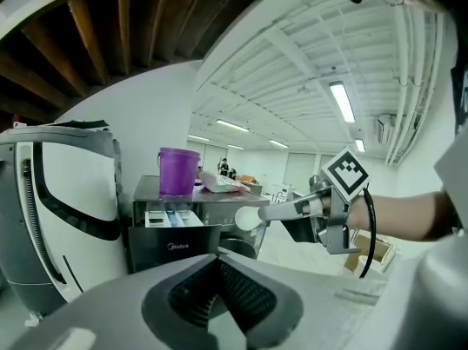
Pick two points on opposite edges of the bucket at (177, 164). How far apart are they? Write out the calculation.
Real size ≈ 13.2 cm
Edges: (160, 170), (196, 173)
Size in pixels = √((196 - 160)² + (173 - 170)²) = 36 px
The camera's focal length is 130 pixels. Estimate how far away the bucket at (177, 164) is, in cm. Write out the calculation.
Depth = focal length × real size / size in pixels = 130 × 13.2 / 36 = 47.7 cm
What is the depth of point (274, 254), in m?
1.925
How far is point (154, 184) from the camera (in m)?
0.578
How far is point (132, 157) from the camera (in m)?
1.511
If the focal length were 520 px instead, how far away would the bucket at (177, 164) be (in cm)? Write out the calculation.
Depth = focal length × real size / size in pixels = 520 × 13.2 / 36 = 190.7 cm
